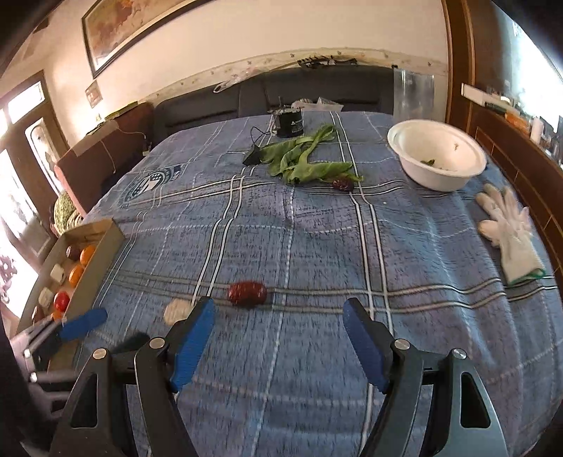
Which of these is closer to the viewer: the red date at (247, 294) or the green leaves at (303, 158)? red date
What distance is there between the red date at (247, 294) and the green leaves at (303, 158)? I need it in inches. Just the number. 9.2
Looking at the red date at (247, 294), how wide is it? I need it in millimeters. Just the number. 22
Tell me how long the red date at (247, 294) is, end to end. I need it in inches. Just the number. 1.3
